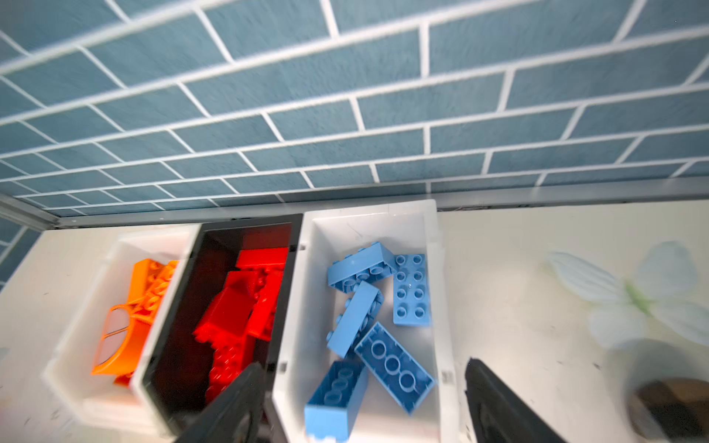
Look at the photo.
Judging by eye, the point at (186,356) is 23.4 centimetres from the camera.
From where the picture was taken, the point at (449,337) is about 16.5 centimetres away.
The Euclidean distance from the point at (186,356) to the point at (404,285) measures 21.7 centimetres.
The point at (331,424) is at a depth of 17.2 centimetres.
Relative to the camera, the point at (171,163) is deeper than the point at (191,60) by 12.0 centimetres.
The camera sees the point at (404,285) at a depth of 24.6 centimetres.
The depth at the point at (172,199) is 41.1 centimetres.
A string stretched from the point at (449,337) to the point at (171,163) would measure 38.0 centimetres.
